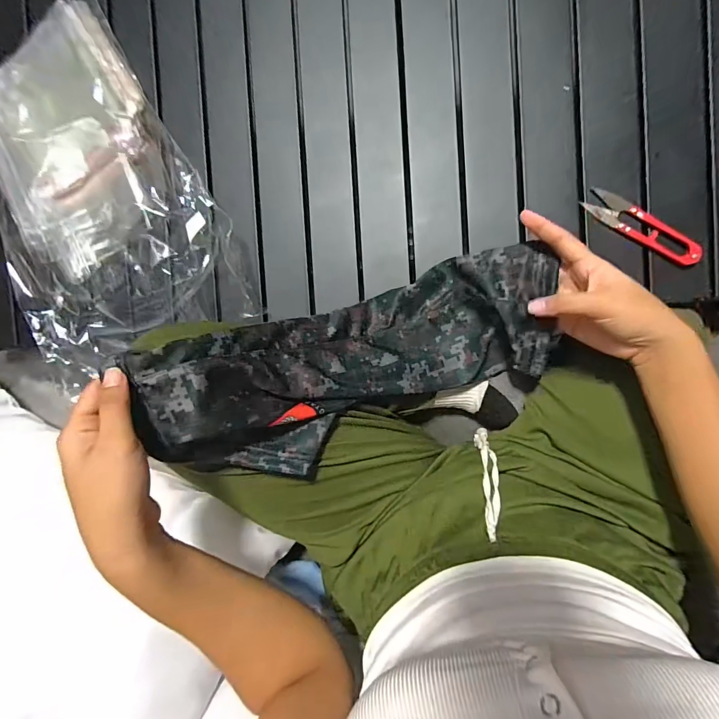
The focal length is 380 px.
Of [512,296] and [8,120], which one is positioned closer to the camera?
[512,296]

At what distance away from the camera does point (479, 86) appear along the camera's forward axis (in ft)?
1.327

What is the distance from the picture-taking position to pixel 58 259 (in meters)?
0.464

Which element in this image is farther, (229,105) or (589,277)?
(229,105)

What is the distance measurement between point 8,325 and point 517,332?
26.58 inches

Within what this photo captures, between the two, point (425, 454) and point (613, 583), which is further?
point (425, 454)

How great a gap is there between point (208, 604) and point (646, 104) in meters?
0.593

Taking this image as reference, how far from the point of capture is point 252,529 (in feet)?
1.363

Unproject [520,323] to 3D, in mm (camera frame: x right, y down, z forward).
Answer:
(155, -34, 367)

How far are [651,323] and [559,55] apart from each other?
0.296 metres

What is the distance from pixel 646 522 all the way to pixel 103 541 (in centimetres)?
44.9

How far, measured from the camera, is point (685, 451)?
0.309m

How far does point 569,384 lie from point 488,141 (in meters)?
0.271

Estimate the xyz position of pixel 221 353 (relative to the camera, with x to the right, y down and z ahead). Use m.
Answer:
(-0.113, -0.005, 0.311)

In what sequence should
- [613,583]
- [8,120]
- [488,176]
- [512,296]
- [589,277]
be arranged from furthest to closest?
1. [8,120]
2. [488,176]
3. [512,296]
4. [589,277]
5. [613,583]

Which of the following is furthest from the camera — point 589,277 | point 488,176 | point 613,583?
point 488,176

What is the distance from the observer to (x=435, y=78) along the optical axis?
40.8cm

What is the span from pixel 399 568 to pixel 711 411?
0.290m

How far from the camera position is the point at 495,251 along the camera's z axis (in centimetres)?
38.6

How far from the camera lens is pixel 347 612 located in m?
0.400

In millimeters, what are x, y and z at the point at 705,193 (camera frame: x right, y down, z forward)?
(340, -163, 373)

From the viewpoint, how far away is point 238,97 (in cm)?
44.4

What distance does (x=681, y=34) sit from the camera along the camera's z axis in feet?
1.220
